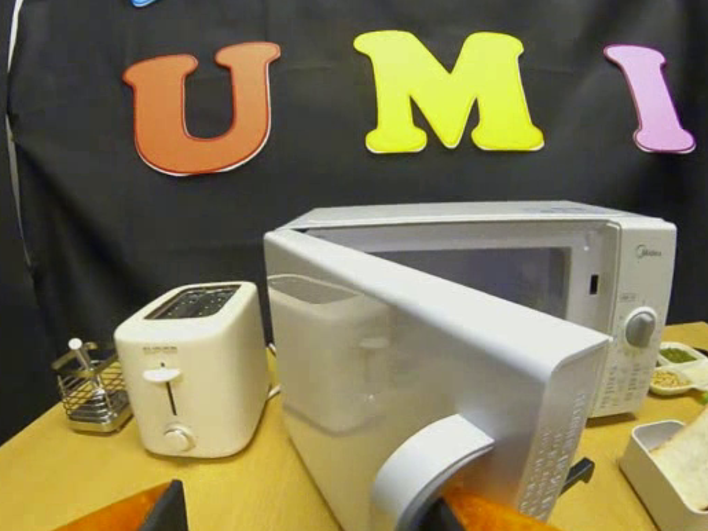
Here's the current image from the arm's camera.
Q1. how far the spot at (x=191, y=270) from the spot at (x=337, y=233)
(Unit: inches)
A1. about 17.6in

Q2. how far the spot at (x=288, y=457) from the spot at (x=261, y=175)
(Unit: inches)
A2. about 21.3in

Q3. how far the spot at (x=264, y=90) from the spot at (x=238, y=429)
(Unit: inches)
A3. about 25.4in

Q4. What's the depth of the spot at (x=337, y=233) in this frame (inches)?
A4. about 15.2in

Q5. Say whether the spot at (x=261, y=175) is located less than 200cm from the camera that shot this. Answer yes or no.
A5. yes

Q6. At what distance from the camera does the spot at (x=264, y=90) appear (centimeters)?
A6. about 73.0cm

